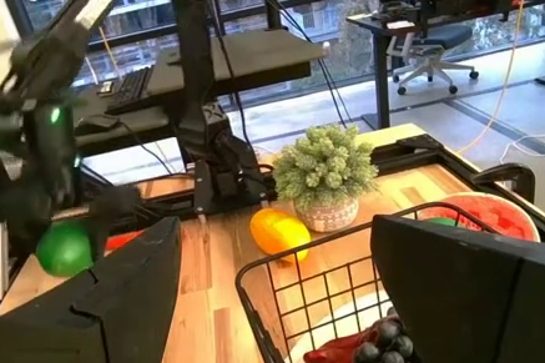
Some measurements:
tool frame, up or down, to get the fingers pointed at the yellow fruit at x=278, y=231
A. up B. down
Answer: B. down
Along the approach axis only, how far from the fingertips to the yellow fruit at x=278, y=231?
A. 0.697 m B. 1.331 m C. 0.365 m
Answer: C. 0.365 m
